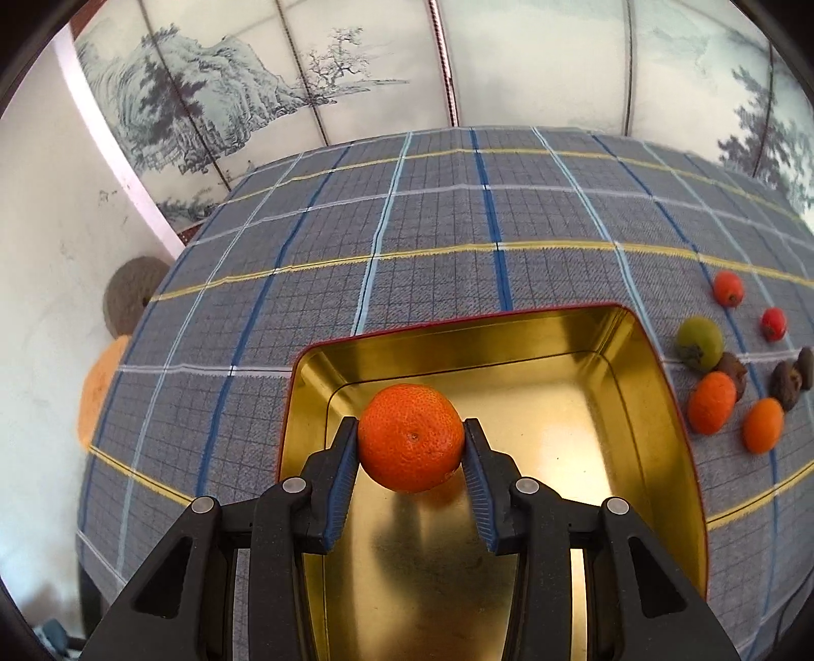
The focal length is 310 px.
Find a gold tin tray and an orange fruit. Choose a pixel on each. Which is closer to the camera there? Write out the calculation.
Gold tin tray: at (569, 391), depth ≈ 16.1 cm
Orange fruit: at (411, 430), depth ≈ 10.0 cm
Compare the depths: 10.0 < 16.1
Closer to the camera: orange fruit
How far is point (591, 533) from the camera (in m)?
0.06
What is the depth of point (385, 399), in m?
0.11
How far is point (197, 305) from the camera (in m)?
0.28
